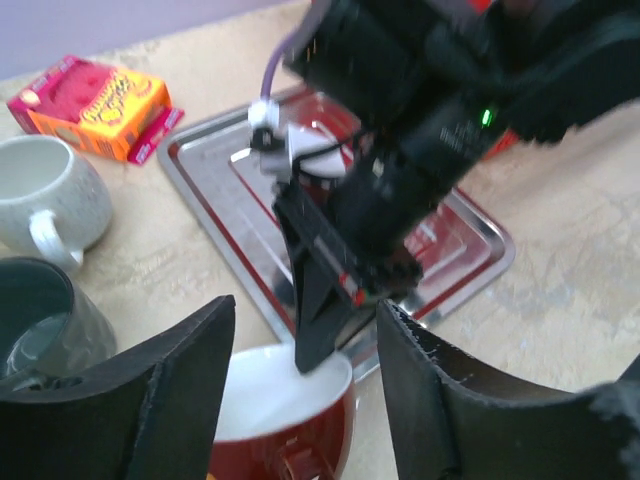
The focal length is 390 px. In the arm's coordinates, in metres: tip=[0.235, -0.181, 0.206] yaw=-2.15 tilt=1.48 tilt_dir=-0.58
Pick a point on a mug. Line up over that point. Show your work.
Mug: at (285, 410)
Where the gripper would land: (304, 401)
Gap right in the image: about -0.013 m
Gap up in the image: about -0.004 m
Image right, in the arm's axes = (cos(yaw), sin(yaw)) = (cos(-2.15), sin(-2.15)) = (-0.547, -0.837)
Image up, in the arm's axes = (-sin(yaw), cos(yaw)) = (0.837, -0.547)
Move = gap right * image right + gap up * image up = -0.013 * (-0.547, -0.837) + (-0.004) * (0.837, -0.547) = (0.004, 0.013) m
Target = tip + move = (0.235, -0.181) + (0.004, 0.013) = (0.239, -0.168) m
Length of the move = sqrt(0.004^2 + 0.013^2) = 0.014 m
Lined up to begin with (within 0.02 m)? 0.014 < 0.02, so yes
